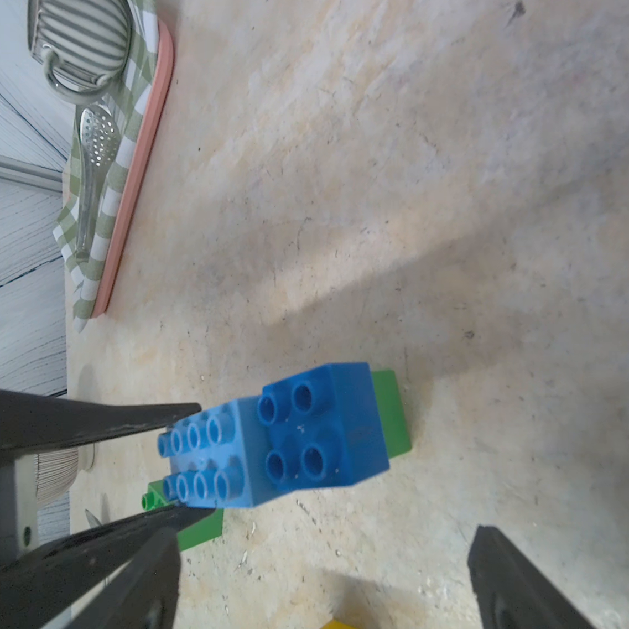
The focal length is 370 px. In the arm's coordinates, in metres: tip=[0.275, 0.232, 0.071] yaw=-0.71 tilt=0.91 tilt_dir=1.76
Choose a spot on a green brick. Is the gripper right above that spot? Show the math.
Green brick: at (391, 412)
Where the gripper would land: (448, 476)
Error right in the image ≈ -0.020 m
Error up in the image ≈ 0.021 m
Image right, in the arm's axes = (cos(yaw), sin(yaw)) = (cos(-0.71), sin(-0.71)) = (0.758, -0.652)
Image up, in the arm's axes = (-sin(yaw), cos(yaw)) = (0.652, 0.758)
Move = error right × image right + error up × image up = -0.020 × (0.758, -0.652) + 0.021 × (0.652, 0.758) = (-0.001, 0.029) m
New position = tip + move = (0.275, 0.232) + (-0.001, 0.029) = (0.274, 0.261) m
Length of the move = √((-0.001)² + 0.029²) = 0.029 m
Lined up (within 0.02 m)? 0.029 ≥ 0.02, so no
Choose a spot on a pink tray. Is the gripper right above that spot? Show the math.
Pink tray: at (144, 144)
Where the gripper would land: (448, 476)
Error right in the image ≈ -0.288 m
Error up in the image ≈ 0.213 m
Image right, in the arm's axes = (cos(yaw), sin(yaw)) = (cos(-0.71), sin(-0.71)) = (0.758, -0.652)
Image up, in the arm's axes = (-sin(yaw), cos(yaw)) = (0.652, 0.758)
Move = error right × image right + error up × image up = -0.288 × (0.758, -0.652) + 0.213 × (0.652, 0.758) = (-0.079, 0.349) m
New position = tip + move = (0.275, 0.232) + (-0.079, 0.349) = (0.196, 0.581) m
Length of the move = √((-0.079)² + 0.349²) = 0.358 m
Lined up (within 0.02 m)? 0.358 ≥ 0.02, so no
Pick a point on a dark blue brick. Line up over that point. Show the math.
Dark blue brick: at (322, 430)
Where the gripper would land: (448, 476)
Error right in the image ≈ -0.012 m
Error up in the image ≈ 0.021 m
Image right, in the arm's axes = (cos(yaw), sin(yaw)) = (cos(-0.71), sin(-0.71)) = (0.758, -0.652)
Image up, in the arm's axes = (-sin(yaw), cos(yaw)) = (0.652, 0.758)
Move = error right × image right + error up × image up = -0.012 × (0.758, -0.652) + 0.021 × (0.652, 0.758) = (0.005, 0.024) m
New position = tip + move = (0.275, 0.232) + (0.005, 0.024) = (0.280, 0.256) m
Length of the move = √(0.005² + 0.024²) = 0.025 m
Already lined up (within 0.02 m)? 0.025 ≥ 0.02, so no
